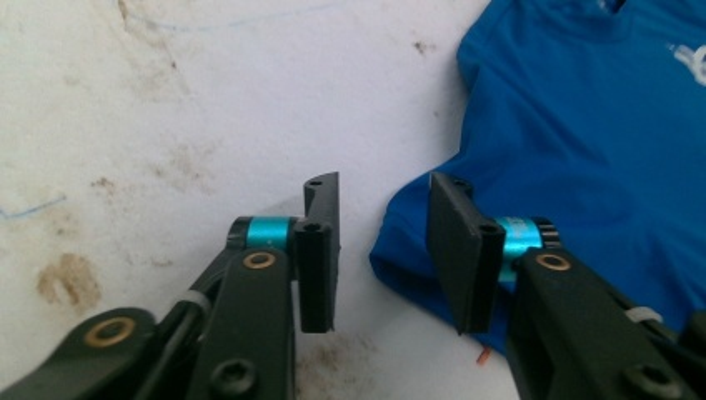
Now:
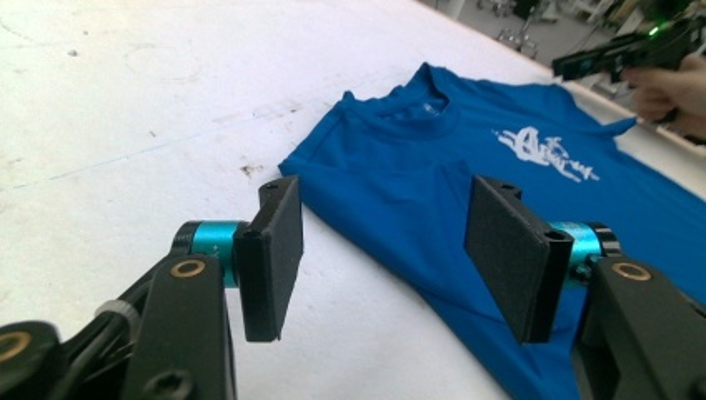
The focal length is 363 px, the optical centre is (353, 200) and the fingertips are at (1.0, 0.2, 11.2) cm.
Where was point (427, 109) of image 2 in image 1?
[600, 6]
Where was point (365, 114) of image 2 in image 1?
[538, 1]
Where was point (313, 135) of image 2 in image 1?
[485, 17]
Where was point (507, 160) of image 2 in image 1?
[681, 84]
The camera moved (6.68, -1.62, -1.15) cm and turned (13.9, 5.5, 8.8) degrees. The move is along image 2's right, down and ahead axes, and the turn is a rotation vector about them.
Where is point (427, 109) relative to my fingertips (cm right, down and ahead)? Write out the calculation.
Match in image 1: (600, 6)
Lens distortion: small
Corrected for the turn = (600, 6) rotated by (-13.9, -5.5, -8.8) degrees = (511, 88)
Disparity in x = 511 - 427 = 84 px
Pixels from centre = 511 - 353 = 158 px
Depth = (focal length * move right - pixels from centre * move ahead) / disparity = (363 * 6.68 - 158 * (-1.15)) / 84 = (2424.84 - (-181.7)) / 84 = 2606.54 / 84 = 31.0 cm
Right of the camera = (x - centre x) * depth / focal length = (427 - 353) * 31.0 / 363 = 6.3 cm
Down from the camera = (y - centre y) * depth / focal length = (109 - 200) * 31.0 / 363 = -7.8 cm
From the fingertips = (right, down, depth) - fingertips = (6.3, -7.8, 31.0) - (1.0, 0.2, 11.2) = (5.3, -8.0, 19.8) cm
Is that point where the fingertips would close? no
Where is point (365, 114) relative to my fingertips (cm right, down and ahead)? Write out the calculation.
Match in image 1: (538, 1)
Lens distortion: small
Corrected for the turn = (538, 1) rotated by (-13.9, -5.5, -8.8) degrees = (459, 89)
Disparity in x = 459 - 365 = 94 px
Pixels from centre = 459 - 353 = 106 px
Depth = (focal length * move right - pixels from centre * move ahead) / disparity = (363 * 6.68 - 106 * (-1.15)) / 94 = (2424.84 - (-121.9)) / 94 = 2546.74 / 94 = 27.1 cm
Right of the camera = (x - centre x) * depth / focal length = (365 - 353) * 27.1 / 363 = 0.9 cm
Down from the camera = (y - centre y) * depth / focal length = (114 - 200) * 27.1 / 363 = -6.4 cm
From the fingertips = (right, down, depth) - fingertips = (0.9, -6.4, 27.1) - (1.0, 0.2, 11.2) = (-0.1, -6.6, 15.9) cm
Is that point where the fingertips would close? no
